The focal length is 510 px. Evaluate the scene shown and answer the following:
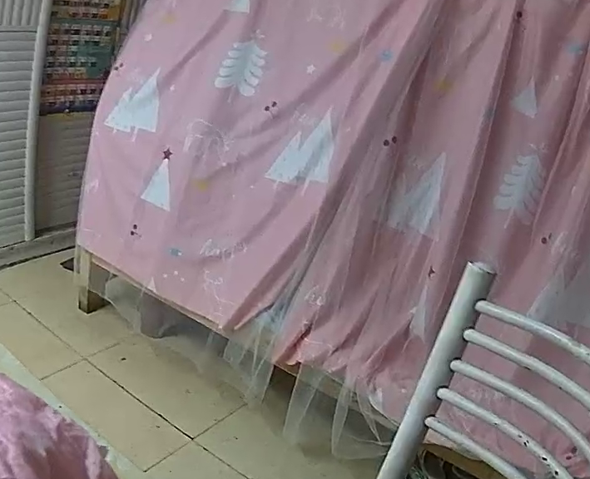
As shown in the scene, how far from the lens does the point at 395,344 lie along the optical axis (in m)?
1.22

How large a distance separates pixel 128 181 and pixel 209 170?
0.31m

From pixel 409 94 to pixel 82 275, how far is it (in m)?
1.27

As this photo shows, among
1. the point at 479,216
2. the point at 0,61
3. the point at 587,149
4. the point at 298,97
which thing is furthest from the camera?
the point at 0,61

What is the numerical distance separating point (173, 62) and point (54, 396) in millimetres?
1065

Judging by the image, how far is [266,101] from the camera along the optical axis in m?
1.38

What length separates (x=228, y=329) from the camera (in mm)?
1399

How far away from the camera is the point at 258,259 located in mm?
1358

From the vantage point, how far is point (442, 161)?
3.967 feet

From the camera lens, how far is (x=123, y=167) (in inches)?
61.59

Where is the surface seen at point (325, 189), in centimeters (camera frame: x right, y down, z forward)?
(7.5, -12.6, 126.8)

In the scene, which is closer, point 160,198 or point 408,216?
point 408,216

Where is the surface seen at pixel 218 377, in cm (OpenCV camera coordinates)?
(-22.7, 40.2, 145.2)

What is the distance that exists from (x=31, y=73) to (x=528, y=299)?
6.438 feet

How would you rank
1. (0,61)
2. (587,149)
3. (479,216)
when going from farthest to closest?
(0,61), (479,216), (587,149)

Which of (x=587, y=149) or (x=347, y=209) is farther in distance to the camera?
(x=347, y=209)

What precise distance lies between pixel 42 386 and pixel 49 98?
127.0cm

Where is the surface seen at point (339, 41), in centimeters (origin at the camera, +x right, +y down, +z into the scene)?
(11.3, -52.6, 127.4)

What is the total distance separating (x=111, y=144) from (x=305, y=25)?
2.368ft

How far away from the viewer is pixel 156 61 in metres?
1.52

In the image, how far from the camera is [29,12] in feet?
5.61

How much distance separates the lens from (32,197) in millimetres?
2047

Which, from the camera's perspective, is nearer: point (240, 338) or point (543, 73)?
point (543, 73)
